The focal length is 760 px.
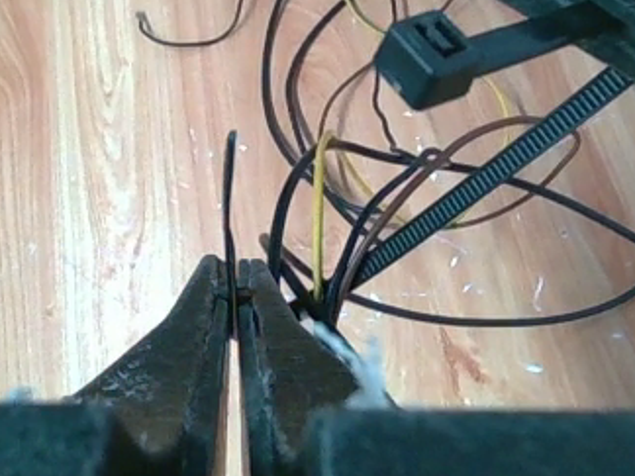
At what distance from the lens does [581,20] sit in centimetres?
9.2

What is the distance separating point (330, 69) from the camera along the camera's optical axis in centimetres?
32.8

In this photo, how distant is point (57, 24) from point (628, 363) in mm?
295

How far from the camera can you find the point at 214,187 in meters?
0.320

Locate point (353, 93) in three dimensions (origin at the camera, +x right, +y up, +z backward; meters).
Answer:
(0.015, 0.062, -0.322)

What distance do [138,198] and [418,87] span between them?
0.883 ft

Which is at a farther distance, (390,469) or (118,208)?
(118,208)

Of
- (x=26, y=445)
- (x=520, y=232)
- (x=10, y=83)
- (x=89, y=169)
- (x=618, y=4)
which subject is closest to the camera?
(x=26, y=445)

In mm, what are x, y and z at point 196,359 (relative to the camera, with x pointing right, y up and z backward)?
(-15, -15, -93)

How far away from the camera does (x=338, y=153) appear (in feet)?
1.029

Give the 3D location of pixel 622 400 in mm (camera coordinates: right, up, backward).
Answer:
(99, -53, -266)

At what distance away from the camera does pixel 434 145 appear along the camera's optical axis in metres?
0.307

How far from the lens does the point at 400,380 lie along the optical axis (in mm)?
281

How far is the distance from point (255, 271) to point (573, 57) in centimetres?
22.0

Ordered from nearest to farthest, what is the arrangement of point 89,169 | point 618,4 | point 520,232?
point 618,4, point 520,232, point 89,169

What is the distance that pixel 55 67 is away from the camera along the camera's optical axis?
35.9cm

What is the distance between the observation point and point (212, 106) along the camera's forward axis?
333mm

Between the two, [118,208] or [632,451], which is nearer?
[632,451]

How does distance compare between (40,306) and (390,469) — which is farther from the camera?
(40,306)

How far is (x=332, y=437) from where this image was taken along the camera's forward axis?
35 millimetres

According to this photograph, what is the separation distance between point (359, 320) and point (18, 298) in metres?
0.148

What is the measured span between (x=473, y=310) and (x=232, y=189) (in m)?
0.108

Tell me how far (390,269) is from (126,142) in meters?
0.133
